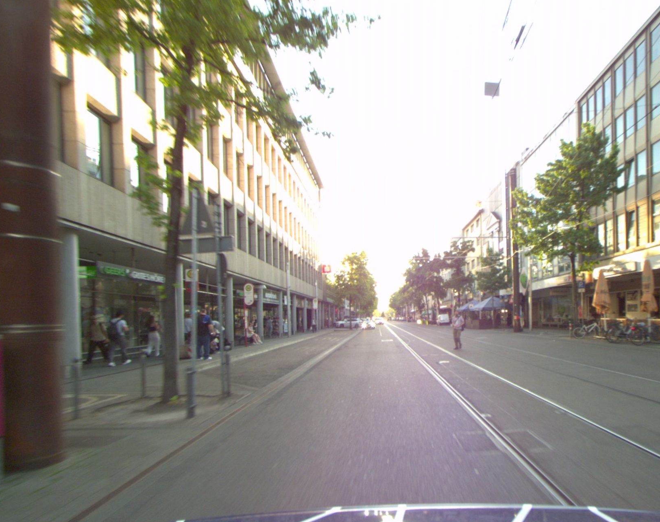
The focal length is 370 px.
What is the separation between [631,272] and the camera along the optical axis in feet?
52.1

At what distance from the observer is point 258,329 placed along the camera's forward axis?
25443mm

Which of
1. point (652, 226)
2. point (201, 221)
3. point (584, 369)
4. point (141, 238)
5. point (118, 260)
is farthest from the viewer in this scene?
point (652, 226)

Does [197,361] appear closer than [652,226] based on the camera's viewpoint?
Yes

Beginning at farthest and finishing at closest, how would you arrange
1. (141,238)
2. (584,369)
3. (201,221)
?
(141,238), (584,369), (201,221)

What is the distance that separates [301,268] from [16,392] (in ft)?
111

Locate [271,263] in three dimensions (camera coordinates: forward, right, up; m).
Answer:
(27.80, -3.91, -0.29)

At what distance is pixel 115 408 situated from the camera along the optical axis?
758cm

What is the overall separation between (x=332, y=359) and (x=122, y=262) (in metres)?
8.66

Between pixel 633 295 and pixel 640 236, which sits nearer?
pixel 633 295

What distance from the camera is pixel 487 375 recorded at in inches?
361

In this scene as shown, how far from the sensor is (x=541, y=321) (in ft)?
104

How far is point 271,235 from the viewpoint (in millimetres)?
28068

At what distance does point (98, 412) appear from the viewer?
731 cm

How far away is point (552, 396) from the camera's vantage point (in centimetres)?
617

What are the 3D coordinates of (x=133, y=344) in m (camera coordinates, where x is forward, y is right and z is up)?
(18.53, -8.70, -3.94)

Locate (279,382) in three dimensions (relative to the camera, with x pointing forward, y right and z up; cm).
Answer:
(1009, -131, -331)

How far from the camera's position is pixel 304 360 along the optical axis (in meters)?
15.2

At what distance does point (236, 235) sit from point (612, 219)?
912 inches

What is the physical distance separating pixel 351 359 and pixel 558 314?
23.3 metres

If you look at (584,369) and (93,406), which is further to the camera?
(584,369)

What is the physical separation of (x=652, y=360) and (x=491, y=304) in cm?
2650

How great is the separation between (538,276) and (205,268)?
29230 millimetres
